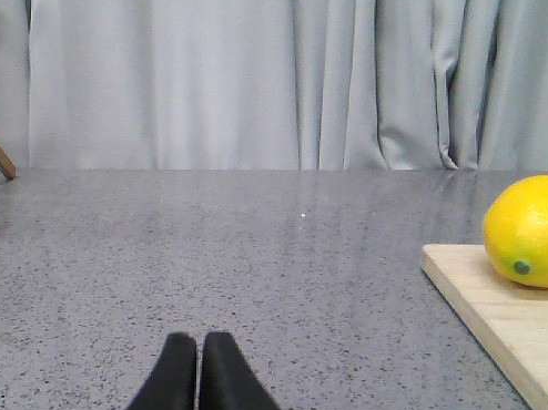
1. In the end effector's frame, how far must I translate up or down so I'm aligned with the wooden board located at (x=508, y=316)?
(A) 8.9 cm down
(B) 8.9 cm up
(A) 8.9 cm down
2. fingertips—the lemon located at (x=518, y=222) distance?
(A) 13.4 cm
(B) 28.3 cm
(B) 28.3 cm
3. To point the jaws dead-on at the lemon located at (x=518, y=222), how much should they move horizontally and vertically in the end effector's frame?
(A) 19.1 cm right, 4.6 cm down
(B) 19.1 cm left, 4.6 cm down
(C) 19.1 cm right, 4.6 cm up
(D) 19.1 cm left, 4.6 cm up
(A) 19.1 cm right, 4.6 cm down
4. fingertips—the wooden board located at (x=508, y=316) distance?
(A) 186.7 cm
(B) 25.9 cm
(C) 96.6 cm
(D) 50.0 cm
(B) 25.9 cm
